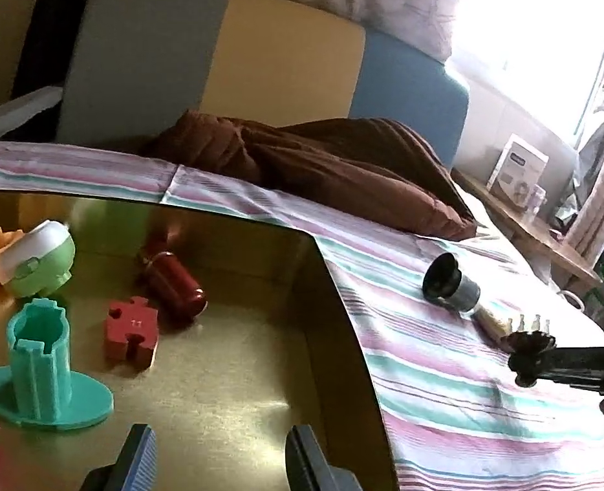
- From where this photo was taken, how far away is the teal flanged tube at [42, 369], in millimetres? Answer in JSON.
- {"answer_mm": 132}
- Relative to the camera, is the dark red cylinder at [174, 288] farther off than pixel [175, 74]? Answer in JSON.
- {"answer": false}
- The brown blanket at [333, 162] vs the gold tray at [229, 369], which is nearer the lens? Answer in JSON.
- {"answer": "gold tray"}
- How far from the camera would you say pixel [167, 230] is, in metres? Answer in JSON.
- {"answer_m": 0.298}
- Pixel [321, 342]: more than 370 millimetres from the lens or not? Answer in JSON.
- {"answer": false}
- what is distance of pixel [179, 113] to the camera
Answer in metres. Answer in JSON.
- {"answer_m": 0.952}
